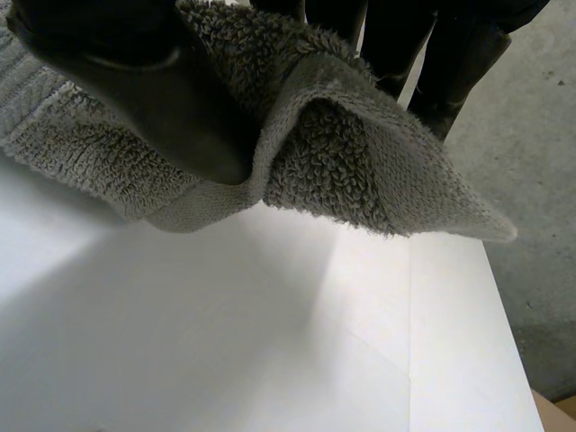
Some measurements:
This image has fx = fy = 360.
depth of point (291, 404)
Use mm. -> 154 millimeters
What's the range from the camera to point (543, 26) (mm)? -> 532 millimeters
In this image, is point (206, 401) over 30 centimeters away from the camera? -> No
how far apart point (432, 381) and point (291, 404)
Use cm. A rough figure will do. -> 11 centimeters
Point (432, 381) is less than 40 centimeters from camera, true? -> Yes
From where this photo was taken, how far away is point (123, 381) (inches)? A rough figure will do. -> 5 inches
